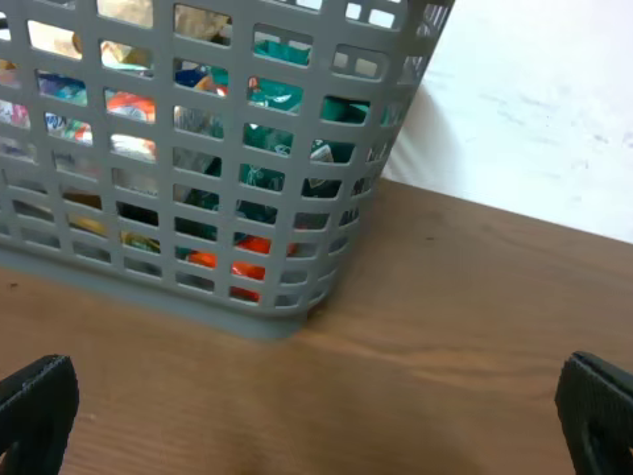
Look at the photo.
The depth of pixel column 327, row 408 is 287 mm.
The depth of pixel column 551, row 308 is 434 mm.
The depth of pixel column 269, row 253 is 263 mm.
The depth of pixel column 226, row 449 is 250 mm.
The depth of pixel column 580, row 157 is 556 mm.
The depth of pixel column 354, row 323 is 358 mm.
